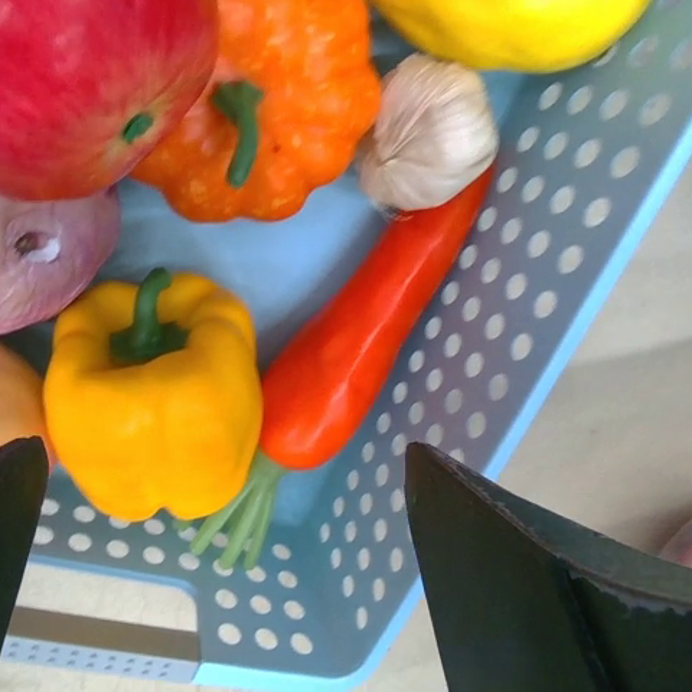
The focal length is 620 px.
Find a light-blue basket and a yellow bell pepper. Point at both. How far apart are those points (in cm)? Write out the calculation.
Light-blue basket: at (604, 123), depth ≈ 18.5 cm
Yellow bell pepper: at (150, 382), depth ≈ 18.3 cm
Offset across the image ≈ 15.6 cm
Depth offset = 18.5 - 18.3 = 0.2 cm
Distance = √(offset across the image² + depth offset²) = √(15.6² + 0.2²) = 15.6 cm
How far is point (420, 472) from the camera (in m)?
0.133
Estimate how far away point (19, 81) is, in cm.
10.0
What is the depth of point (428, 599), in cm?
12.6
